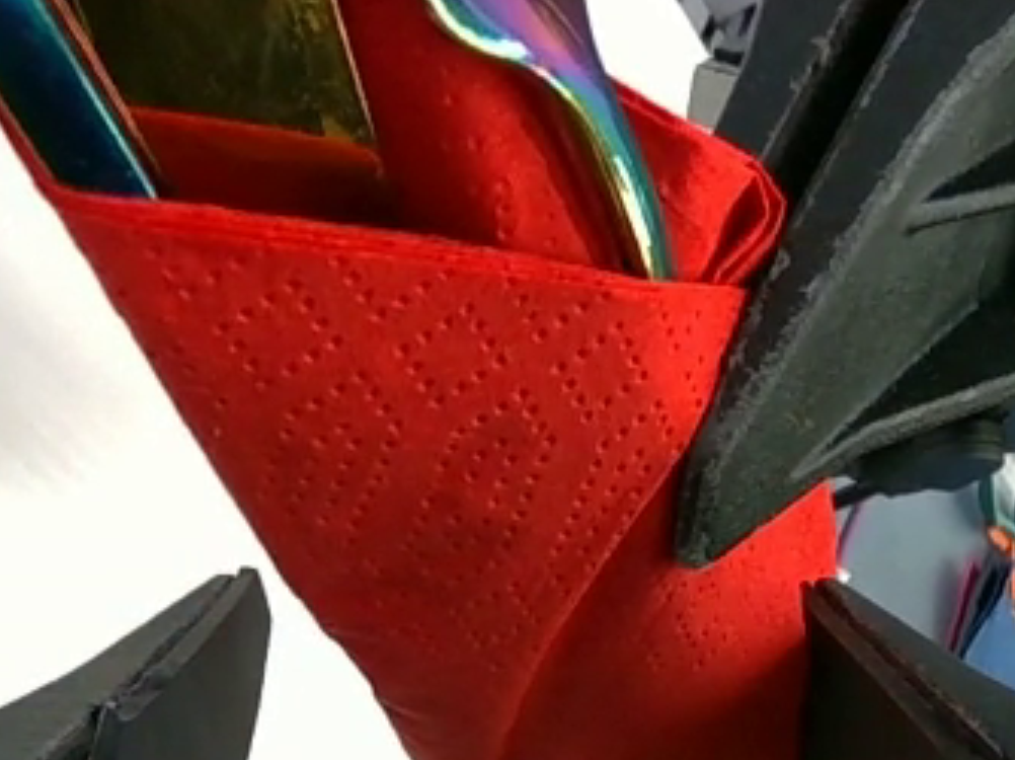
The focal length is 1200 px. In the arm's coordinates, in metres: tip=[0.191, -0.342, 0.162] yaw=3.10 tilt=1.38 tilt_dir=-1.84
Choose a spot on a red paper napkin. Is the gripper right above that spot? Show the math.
Red paper napkin: at (445, 424)
Going straight down, the gripper lands at: (520, 606)
Offset right in the image ≈ -0.057 m
Offset up in the image ≈ -0.007 m, after correcting for the viewing angle (in raw pixels, the point is above the landing spot)
Image right, in the arm's axes = (cos(yaw), sin(yaw)) = (cos(3.10), sin(3.10)) = (-0.999, 0.042)
Image up, in the arm's axes = (-sin(yaw), cos(yaw)) = (-0.042, -0.999)
Move = offset right × image right + offset up × image up = -0.057 × (-0.999, 0.042) + (-0.007) × (-0.042, -0.999) = (0.057, 0.005) m
Target = tip + move = (0.191, -0.342) + (0.057, 0.005) = (0.248, -0.337) m
Length of the move = √(0.057² + 0.005²) = 0.057 m
Lined up (within 0.02 m)? 0.057 ≥ 0.02, so no
